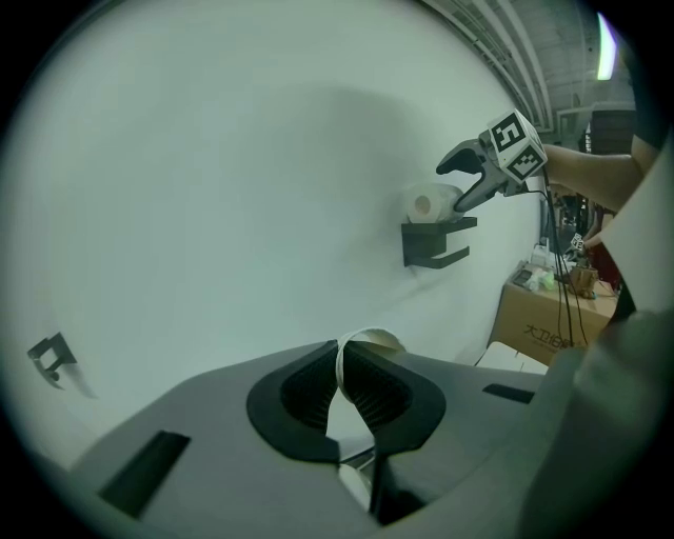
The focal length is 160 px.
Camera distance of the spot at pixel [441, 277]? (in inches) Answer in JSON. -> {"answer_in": 16.0}
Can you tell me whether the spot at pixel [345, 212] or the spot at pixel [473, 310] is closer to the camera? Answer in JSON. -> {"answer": "spot at pixel [345, 212]"}
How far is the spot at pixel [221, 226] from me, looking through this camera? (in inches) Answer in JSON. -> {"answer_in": 7.8}
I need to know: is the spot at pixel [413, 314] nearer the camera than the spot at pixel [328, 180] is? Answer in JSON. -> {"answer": false}
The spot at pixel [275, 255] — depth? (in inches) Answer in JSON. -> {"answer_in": 9.3}
